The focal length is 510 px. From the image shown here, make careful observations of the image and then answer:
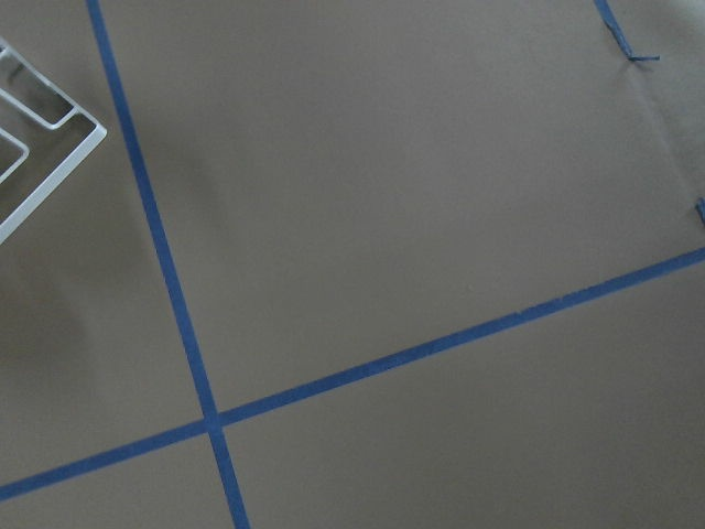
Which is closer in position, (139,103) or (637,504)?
(637,504)

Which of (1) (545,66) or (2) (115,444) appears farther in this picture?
(1) (545,66)

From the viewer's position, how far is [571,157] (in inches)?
14.90

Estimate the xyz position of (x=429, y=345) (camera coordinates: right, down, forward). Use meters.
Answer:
(0.054, 0.055, 0.363)

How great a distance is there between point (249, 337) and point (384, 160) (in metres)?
0.16

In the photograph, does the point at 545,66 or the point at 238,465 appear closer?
the point at 238,465

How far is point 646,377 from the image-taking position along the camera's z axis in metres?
0.36

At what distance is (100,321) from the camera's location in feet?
1.21

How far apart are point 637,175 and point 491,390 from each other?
19.1cm

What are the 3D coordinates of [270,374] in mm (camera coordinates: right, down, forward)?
(-58, 75, 362)

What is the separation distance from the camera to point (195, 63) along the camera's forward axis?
1.285ft

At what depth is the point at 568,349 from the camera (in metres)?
0.36

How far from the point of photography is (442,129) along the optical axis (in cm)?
38.3

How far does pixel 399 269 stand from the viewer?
1.214 ft

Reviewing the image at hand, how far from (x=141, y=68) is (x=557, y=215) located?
33.2cm

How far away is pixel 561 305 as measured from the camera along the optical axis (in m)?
0.36

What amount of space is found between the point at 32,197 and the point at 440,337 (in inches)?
12.51

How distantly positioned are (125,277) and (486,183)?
0.894 ft

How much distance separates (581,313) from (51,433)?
38.4 centimetres

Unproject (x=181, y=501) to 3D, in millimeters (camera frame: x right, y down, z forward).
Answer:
(-118, 161, 352)

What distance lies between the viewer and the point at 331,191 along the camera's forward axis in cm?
37.8
